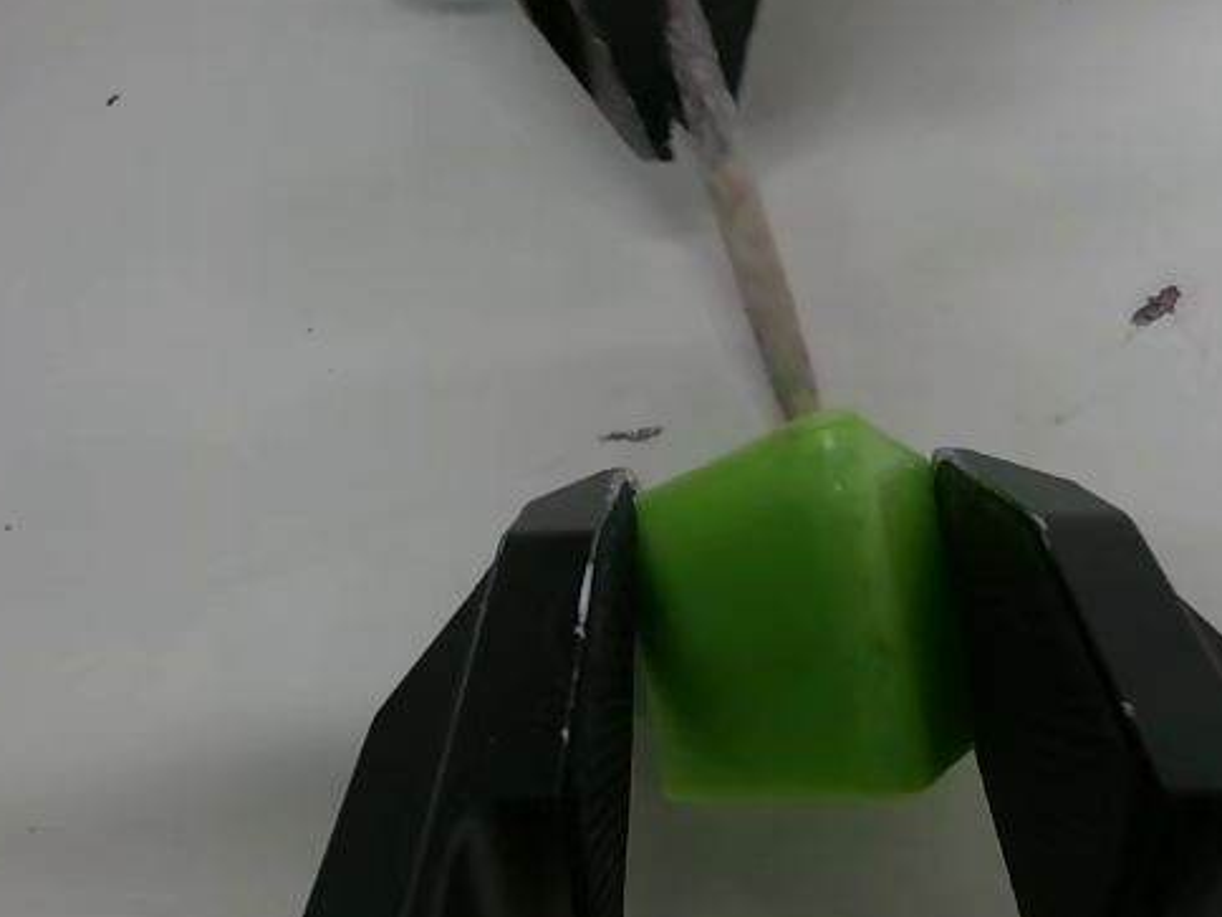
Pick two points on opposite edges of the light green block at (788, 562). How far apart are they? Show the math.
Actual size ≈ 3.0 cm
Edge pixels: (769, 434), (824, 796)
Size in pixels = √((824 − 769)² + (796 − 434)²) = 366 px
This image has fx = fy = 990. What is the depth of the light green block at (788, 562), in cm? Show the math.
Distance from the camera = focal length × actual size ÷ size in pixels = 990 × 3.0 ÷ 366 = 8.1 cm
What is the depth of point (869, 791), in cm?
7.8
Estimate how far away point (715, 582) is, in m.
0.086
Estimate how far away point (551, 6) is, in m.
0.101
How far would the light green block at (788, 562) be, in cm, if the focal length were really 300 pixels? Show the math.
Distance from the camera = focal length × actual size ÷ size in pixels = 300 × 3.0 ÷ 366 = 2.5 cm
